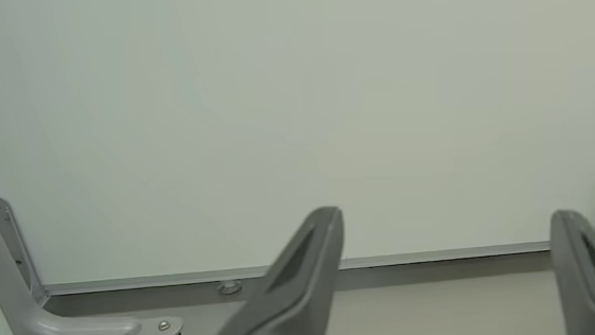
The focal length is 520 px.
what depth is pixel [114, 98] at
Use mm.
Approximately 798 millimeters.
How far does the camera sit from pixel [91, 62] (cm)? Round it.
The depth is 78 centimeters.
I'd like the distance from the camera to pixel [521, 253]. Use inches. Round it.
I'd say 38 inches.
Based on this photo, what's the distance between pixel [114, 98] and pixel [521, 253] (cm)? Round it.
It comes to 75 centimeters.
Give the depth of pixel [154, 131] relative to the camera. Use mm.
Its depth is about 816 millimeters.
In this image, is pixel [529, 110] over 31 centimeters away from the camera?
yes
